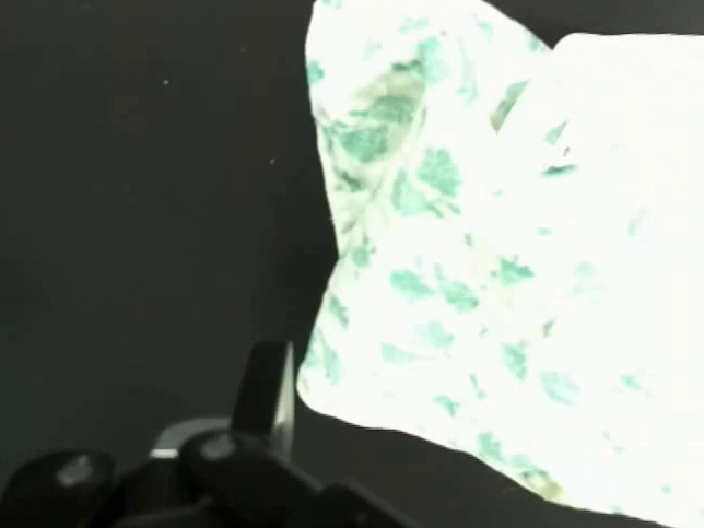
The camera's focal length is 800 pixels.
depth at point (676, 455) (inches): 9.7
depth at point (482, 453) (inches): 10.7
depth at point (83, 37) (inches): 11.1
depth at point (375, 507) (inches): 3.7
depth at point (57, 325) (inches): 12.9
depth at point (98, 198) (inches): 11.9
